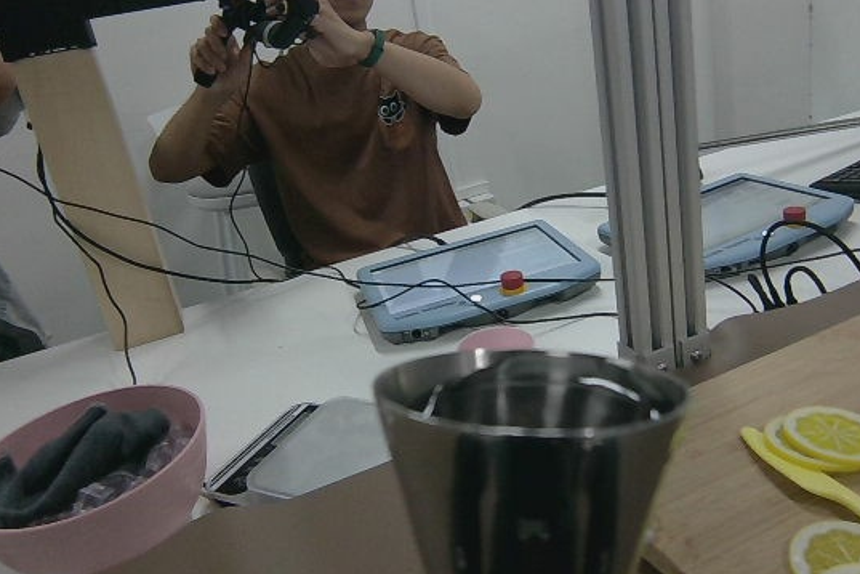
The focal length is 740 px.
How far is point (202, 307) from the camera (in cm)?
111.3
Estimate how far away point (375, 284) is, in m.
1.024
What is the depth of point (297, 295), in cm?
110.5
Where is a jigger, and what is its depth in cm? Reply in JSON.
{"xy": [530, 452], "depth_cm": 9.2}
